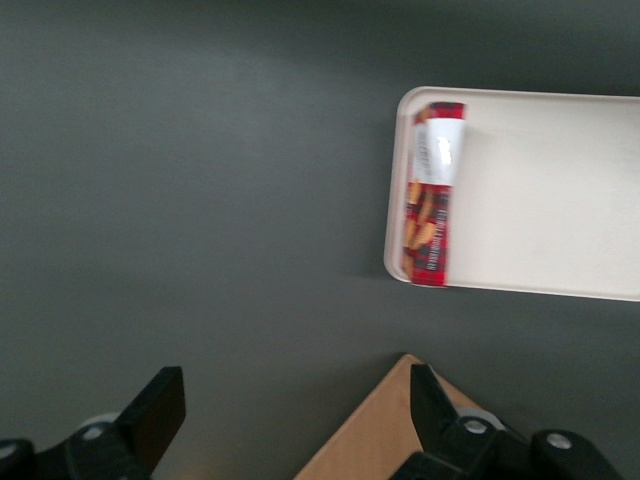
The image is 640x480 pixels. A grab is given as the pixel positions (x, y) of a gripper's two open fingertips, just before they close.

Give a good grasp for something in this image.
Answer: [[401, 192], [461, 199]]

